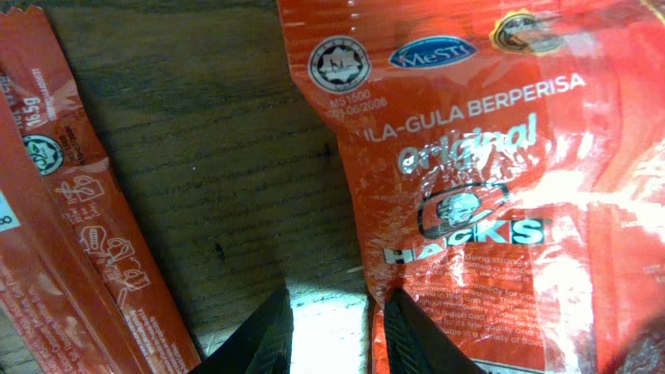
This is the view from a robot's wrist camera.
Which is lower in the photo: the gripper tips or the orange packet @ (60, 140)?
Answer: The gripper tips
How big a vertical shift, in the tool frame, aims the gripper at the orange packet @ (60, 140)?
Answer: Up 5.1 centimeters
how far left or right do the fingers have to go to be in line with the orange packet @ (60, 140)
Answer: Left 5.5 centimeters
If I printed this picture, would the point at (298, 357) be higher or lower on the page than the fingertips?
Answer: Lower
